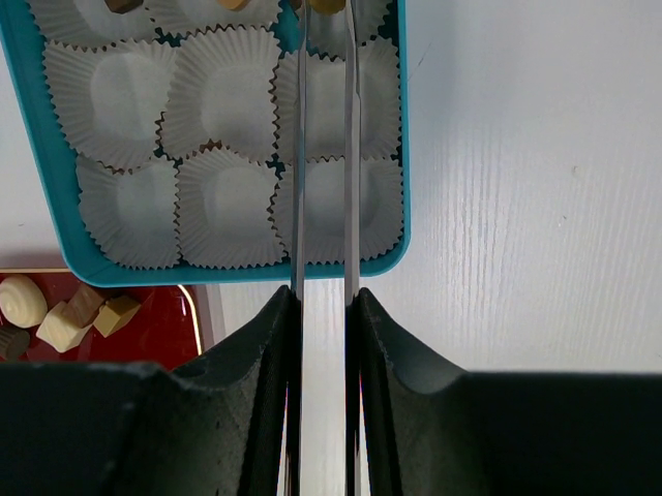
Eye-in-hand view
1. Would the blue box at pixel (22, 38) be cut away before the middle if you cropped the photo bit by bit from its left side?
yes
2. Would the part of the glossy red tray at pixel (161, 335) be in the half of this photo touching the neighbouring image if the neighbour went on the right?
no
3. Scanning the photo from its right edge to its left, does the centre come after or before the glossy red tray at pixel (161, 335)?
before
